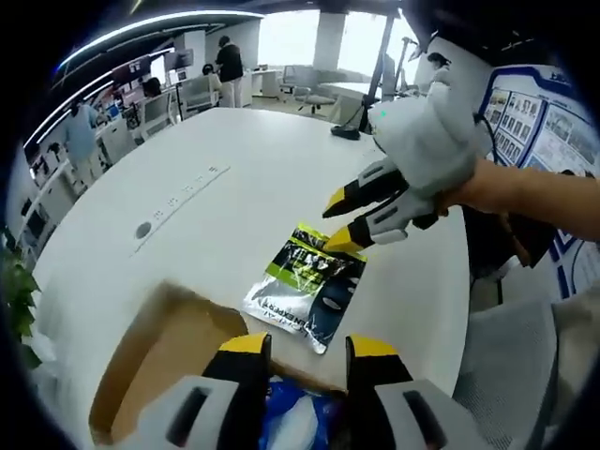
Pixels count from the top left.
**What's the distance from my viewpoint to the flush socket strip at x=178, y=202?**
I'd estimate 333 millimetres.

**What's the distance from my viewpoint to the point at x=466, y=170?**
I'd estimate 97 millimetres.

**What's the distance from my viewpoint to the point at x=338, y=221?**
I'd estimate 333 millimetres.

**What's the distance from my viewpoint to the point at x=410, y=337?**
I'd estimate 222 millimetres.

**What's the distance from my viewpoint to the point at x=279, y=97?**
I'd estimate 3091 millimetres.

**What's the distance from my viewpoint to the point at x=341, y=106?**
I'd estimate 1691 millimetres.

